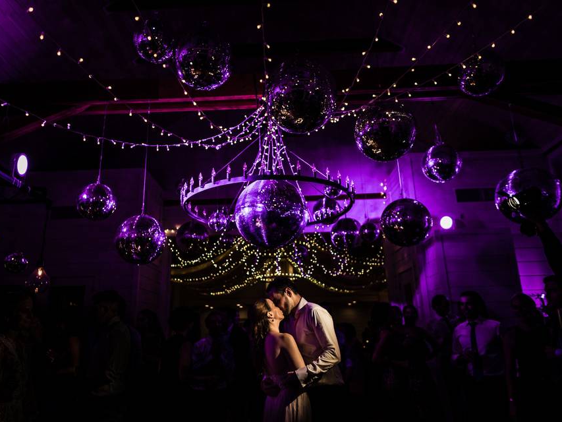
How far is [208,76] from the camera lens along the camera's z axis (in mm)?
2597

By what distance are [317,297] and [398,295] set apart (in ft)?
23.5

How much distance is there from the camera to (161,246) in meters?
3.62

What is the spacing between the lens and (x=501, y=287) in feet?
21.7

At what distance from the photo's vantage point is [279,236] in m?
2.42

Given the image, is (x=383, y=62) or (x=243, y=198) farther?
(x=383, y=62)

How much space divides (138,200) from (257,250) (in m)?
2.93

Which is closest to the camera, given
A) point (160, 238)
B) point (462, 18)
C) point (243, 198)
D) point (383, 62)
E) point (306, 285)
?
point (243, 198)

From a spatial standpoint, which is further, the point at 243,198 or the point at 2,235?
the point at 2,235

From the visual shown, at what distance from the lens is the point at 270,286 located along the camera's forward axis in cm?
315

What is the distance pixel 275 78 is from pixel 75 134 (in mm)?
6389

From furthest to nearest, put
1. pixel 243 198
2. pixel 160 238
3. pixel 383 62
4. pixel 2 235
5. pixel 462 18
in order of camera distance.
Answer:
1. pixel 2 235
2. pixel 383 62
3. pixel 462 18
4. pixel 160 238
5. pixel 243 198

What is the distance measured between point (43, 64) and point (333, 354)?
519cm

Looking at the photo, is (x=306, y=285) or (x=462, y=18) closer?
(x=462, y=18)

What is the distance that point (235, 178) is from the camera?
2973 mm

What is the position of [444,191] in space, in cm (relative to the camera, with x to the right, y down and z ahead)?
(305, -36, 780)

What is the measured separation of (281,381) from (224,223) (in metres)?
2.61

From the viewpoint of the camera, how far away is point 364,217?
368 inches

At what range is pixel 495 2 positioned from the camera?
463cm

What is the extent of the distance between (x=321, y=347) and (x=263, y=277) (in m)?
8.52

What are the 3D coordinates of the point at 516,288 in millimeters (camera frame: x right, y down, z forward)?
(3687, 1216, 6591)

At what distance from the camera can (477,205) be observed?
7731 millimetres

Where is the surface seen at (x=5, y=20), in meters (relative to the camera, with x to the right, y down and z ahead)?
(-3.07, -2.12, 4.49)
